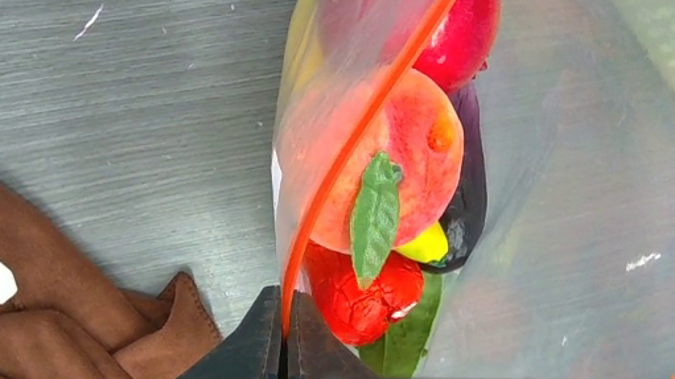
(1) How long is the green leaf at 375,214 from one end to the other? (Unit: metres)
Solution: 0.048
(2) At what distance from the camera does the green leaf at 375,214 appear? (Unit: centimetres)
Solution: 17.9
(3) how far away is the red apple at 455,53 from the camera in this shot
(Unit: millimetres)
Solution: 215
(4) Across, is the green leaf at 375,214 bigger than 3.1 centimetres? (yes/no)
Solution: No.
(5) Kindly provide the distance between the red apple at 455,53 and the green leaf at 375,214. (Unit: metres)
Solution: 0.087
